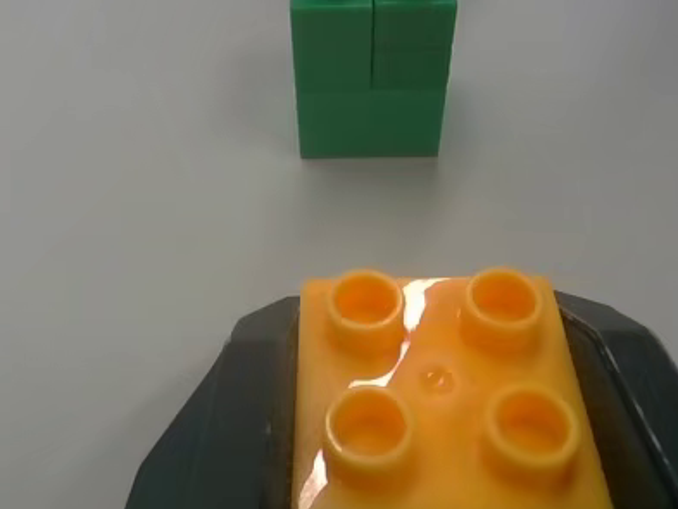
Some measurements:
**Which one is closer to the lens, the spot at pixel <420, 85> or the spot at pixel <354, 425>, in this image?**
spot at pixel <354, 425>

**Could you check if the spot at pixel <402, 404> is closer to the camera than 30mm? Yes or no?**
No.

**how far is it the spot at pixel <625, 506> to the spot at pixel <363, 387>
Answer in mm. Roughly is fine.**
27

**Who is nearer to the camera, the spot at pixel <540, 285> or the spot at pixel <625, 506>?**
spot at pixel <625, 506>

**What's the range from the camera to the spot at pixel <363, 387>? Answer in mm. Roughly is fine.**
70

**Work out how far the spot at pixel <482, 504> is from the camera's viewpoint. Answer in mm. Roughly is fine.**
66

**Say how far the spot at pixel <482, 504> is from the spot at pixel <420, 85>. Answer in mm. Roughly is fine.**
97

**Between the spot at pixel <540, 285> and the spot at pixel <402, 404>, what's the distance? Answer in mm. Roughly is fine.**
26

